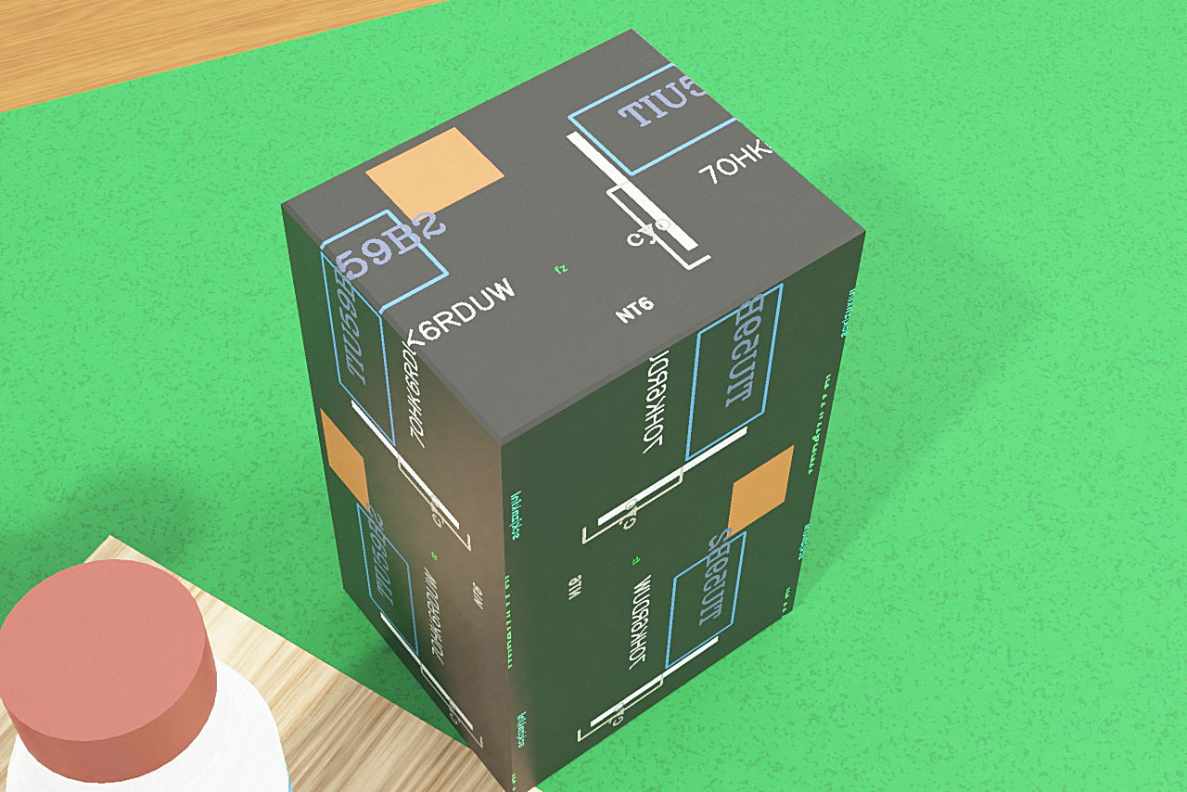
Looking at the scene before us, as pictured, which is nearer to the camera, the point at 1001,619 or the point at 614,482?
the point at 614,482

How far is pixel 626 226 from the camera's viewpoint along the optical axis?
315 mm

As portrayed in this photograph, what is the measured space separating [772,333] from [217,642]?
6.19 inches

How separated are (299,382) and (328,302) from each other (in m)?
0.13

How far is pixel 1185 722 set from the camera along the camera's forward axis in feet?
1.31

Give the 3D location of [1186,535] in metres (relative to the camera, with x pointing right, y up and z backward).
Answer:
(0.138, -0.032, -0.430)

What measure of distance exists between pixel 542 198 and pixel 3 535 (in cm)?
17.7

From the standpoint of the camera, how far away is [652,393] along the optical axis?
30.7 cm

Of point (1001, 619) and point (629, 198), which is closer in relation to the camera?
point (629, 198)

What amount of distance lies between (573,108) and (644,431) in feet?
0.20

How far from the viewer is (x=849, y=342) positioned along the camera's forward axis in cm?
46.4

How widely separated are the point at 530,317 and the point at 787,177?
0.180 ft

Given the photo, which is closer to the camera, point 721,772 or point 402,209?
point 402,209

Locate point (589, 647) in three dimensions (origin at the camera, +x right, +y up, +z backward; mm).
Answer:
(-1, -49, -357)

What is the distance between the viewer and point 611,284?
30.7 centimetres

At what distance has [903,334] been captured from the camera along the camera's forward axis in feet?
1.53

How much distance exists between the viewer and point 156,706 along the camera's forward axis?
0.26 metres

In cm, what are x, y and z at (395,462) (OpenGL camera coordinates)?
(-3.6, -1.2, -33.6)

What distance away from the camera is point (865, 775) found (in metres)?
0.39

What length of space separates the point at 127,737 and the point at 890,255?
27.9 centimetres

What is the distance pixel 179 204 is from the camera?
0.49 m
